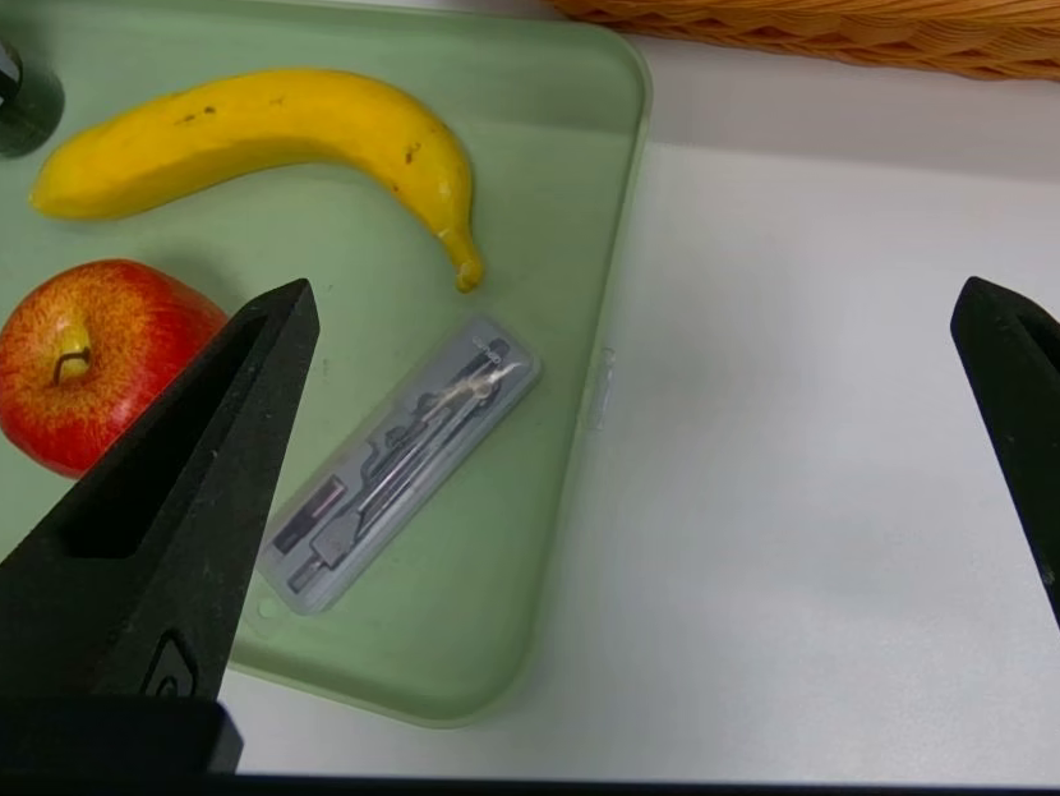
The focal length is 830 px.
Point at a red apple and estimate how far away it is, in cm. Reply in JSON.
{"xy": [114, 325], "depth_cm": 27.3}
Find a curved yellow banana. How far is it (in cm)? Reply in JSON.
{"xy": [262, 120], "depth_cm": 32.2}
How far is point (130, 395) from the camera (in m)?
0.266
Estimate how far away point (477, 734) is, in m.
0.286
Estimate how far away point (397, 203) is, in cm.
34.2
